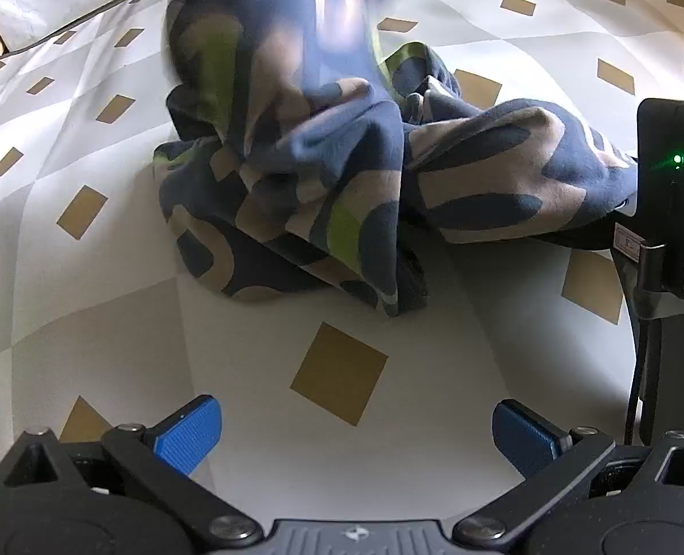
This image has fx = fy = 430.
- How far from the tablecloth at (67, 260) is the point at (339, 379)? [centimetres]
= 23.7
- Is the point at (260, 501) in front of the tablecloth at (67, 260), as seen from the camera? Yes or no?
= Yes.
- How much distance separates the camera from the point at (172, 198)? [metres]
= 0.255
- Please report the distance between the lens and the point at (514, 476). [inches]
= 7.8
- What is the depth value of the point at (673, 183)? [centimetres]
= 11.5
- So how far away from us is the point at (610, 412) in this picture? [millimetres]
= 205
